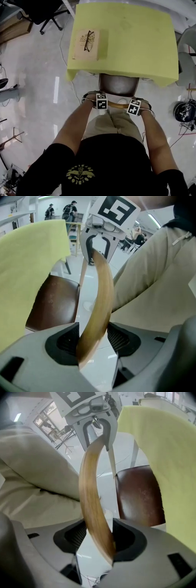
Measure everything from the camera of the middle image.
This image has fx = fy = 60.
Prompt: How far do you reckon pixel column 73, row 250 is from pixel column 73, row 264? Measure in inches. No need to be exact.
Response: approximately 27 in

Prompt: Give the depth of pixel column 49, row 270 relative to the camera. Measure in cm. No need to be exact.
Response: approximately 24 cm

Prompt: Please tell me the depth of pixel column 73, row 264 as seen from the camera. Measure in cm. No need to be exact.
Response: approximately 105 cm

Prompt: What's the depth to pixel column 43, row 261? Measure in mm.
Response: approximately 170 mm

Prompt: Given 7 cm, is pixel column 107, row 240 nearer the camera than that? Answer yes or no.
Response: no

